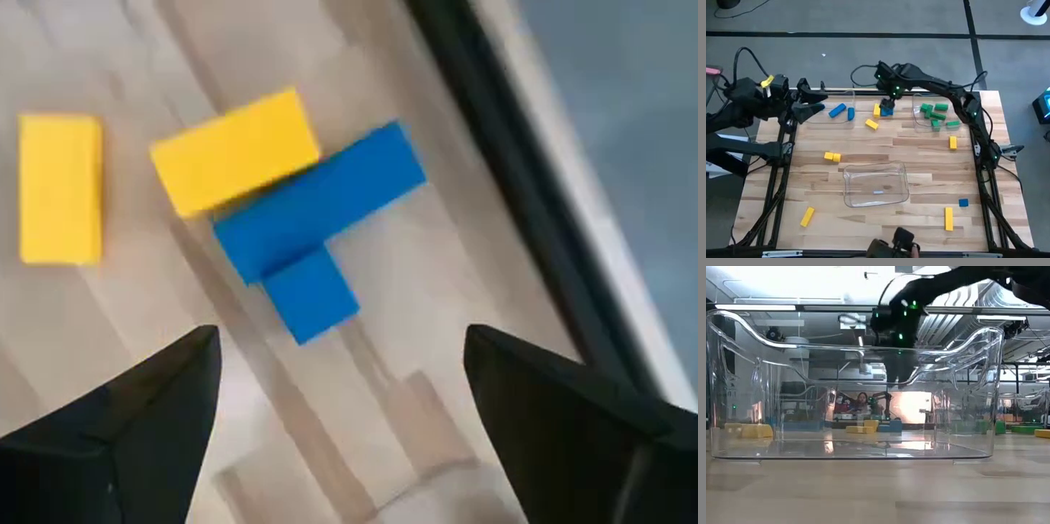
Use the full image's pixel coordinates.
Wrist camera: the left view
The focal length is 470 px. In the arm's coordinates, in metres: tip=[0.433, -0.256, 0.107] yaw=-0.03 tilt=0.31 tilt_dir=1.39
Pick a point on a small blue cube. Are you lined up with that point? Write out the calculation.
Small blue cube: at (308, 296)
Where the gripper would land: (321, 298)
Error right in the picture ≈ -0.006 m
Error up in the picture ≈ 0.001 m
Picture right, in the arm's axes = (cos(yaw), sin(yaw)) = (cos(-0.03), sin(-0.03)) = (1.000, -0.030)
Picture up, in the arm's axes = (-sin(yaw), cos(yaw)) = (0.030, 1.000)
Move = error right · picture right + error up · picture up = -0.006 · (1.000, -0.030) + 0.001 · (0.030, 1.000) = (-0.006, 0.001) m
New position = tip + move = (0.433, -0.256) + (-0.006, 0.001) = (0.427, -0.255) m
Distance to move = √((-0.006)² + 0.001²) = 0.006 m
Lined up (within 0.02 m)? 0.006 < 0.02, so yes
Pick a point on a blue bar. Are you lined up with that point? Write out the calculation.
Blue bar: at (323, 196)
Where the gripper would land: (321, 298)
Error right in the picture ≈ 0.001 m
Error up in the picture ≈ 0.042 m
Picture right, in the arm's axes = (cos(yaw), sin(yaw)) = (cos(-0.03), sin(-0.03)) = (1.000, -0.030)
Picture up, in the arm's axes = (-sin(yaw), cos(yaw)) = (0.030, 1.000)
Move = error right · picture right + error up · picture up = 0.001 · (1.000, -0.030) + 0.042 · (0.030, 1.000) = (0.002, 0.042) m
New position = tip + move = (0.433, -0.256) + (0.002, 0.042) = (0.435, -0.214) m
Distance to move = √(0.002² + 0.042²) = 0.042 m
Lined up (within 0.02 m)? 0.042 ≥ 0.02, so no
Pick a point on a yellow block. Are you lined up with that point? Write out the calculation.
Yellow block: at (234, 150)
Where the gripper would land: (321, 298)
Error right in the picture ≈ -0.035 m
Error up in the picture ≈ 0.058 m
Picture right, in the arm's axes = (cos(yaw), sin(yaw)) = (cos(-0.03), sin(-0.03)) = (1.000, -0.030)
Picture up, in the arm's axes = (-sin(yaw), cos(yaw)) = (0.030, 1.000)
Move = error right · picture right + error up · picture up = -0.035 · (1.000, -0.030) + 0.058 · (0.030, 1.000) = (-0.033, 0.059) m
New position = tip + move = (0.433, -0.256) + (-0.033, 0.059) = (0.400, -0.197) m
Distance to move = √((-0.033)² + 0.059²) = 0.068 m
Lined up (within 0.02 m)? 0.068 ≥ 0.02, so no
